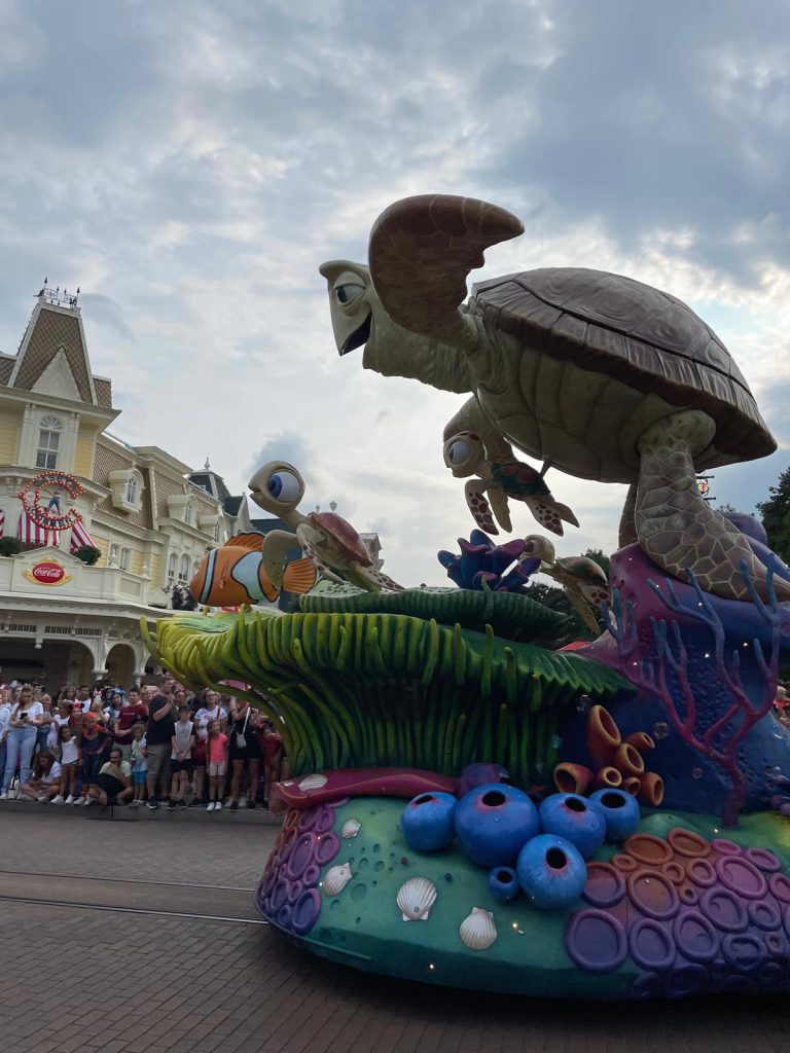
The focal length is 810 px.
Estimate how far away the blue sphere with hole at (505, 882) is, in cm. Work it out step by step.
Endpoints: (504, 866), (504, 903)
Physical span ≈ 17.1 cm
Span in the image = 903 - 866 = 37 px
Distance = focal length · physical span / span in the image = 810 · 17.1 / 37 = 374.4 cm
